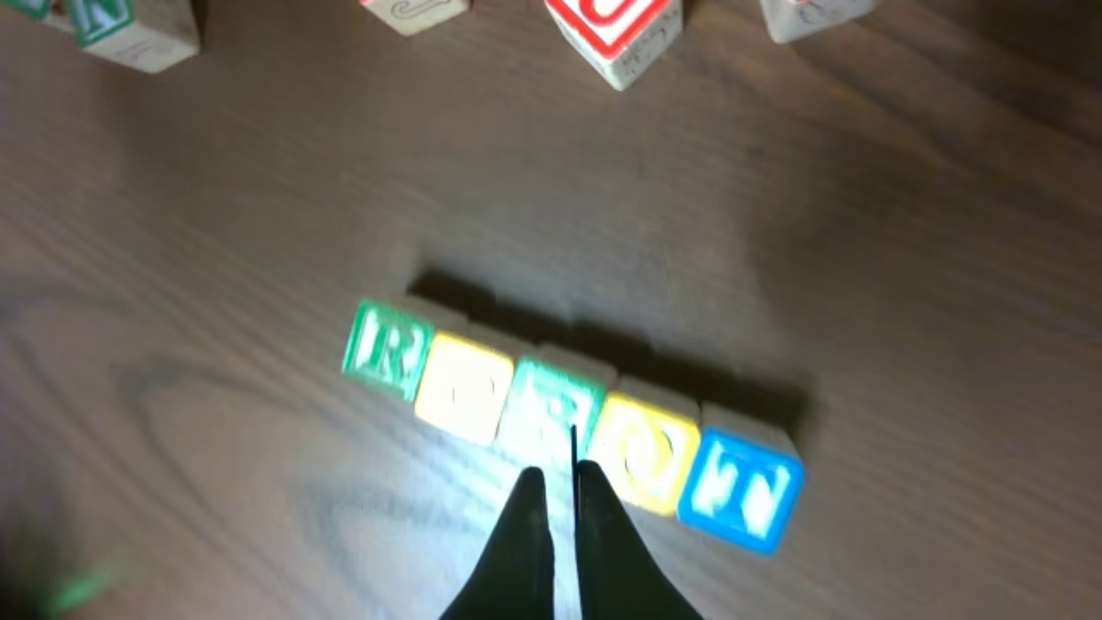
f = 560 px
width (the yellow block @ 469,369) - 1 inch.
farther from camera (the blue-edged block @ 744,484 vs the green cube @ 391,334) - The green cube.
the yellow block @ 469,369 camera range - 7 inches.
